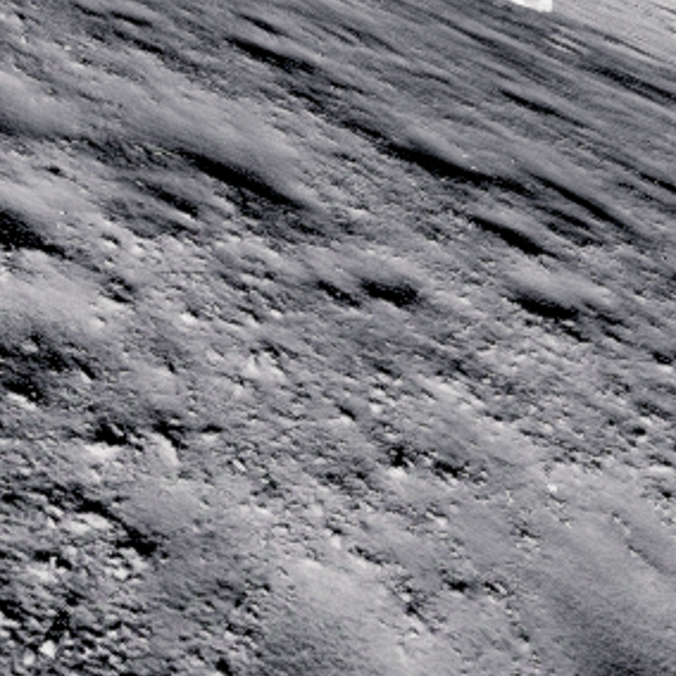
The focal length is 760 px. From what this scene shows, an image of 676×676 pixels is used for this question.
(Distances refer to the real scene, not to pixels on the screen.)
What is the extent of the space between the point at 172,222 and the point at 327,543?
2.26 metres

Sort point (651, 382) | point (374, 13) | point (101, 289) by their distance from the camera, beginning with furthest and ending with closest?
point (374, 13), point (651, 382), point (101, 289)

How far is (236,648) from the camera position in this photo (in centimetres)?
234

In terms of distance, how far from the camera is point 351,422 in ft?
11.7

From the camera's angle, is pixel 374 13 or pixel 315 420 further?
pixel 374 13

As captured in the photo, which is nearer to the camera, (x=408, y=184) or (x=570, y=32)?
(x=408, y=184)

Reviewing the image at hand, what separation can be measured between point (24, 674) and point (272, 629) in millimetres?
818

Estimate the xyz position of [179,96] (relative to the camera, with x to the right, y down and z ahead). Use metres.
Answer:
(-1.27, -1.87, 5.96)

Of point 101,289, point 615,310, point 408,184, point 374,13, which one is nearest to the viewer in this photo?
point 101,289

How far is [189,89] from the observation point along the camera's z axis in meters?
6.17

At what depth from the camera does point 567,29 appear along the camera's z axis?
17219 millimetres

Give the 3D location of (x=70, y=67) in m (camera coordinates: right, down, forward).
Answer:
(-2.00, -1.99, 5.55)

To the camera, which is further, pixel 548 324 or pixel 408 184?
pixel 408 184

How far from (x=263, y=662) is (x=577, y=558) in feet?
5.54

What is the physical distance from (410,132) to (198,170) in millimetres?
3100

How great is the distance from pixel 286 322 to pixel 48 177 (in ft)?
5.25

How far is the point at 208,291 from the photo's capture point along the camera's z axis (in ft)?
12.9

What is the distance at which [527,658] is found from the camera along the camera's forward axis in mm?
2864

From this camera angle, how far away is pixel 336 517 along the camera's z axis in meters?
3.01

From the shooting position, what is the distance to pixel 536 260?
6.18m

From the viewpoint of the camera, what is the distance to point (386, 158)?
6713 millimetres

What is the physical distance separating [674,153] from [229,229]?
8889mm

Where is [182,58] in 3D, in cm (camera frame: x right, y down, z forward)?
(-140, -242, 670)
